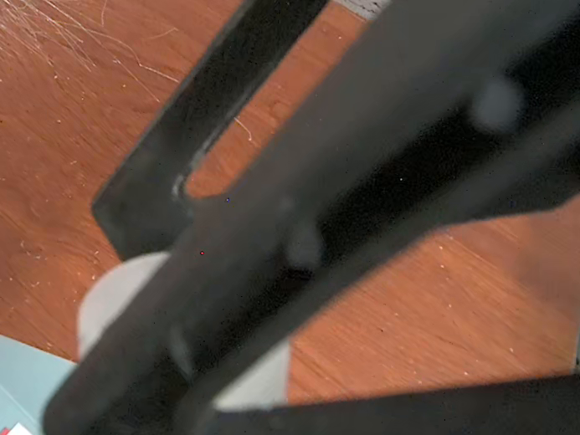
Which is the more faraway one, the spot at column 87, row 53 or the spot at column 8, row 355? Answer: The spot at column 87, row 53
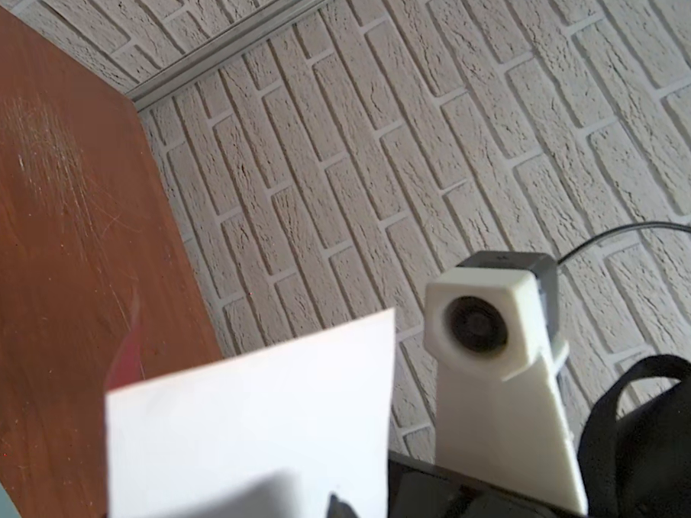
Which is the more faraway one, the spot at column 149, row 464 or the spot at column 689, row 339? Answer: The spot at column 689, row 339
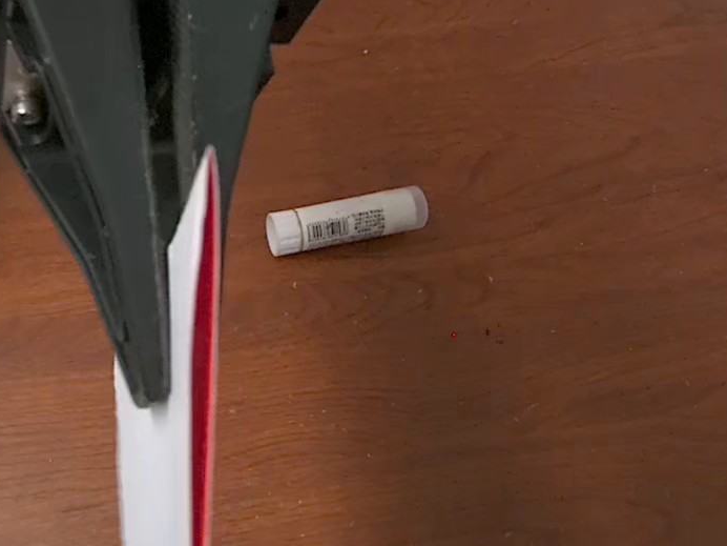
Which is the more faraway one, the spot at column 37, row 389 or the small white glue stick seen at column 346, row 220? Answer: The small white glue stick seen at column 346, row 220
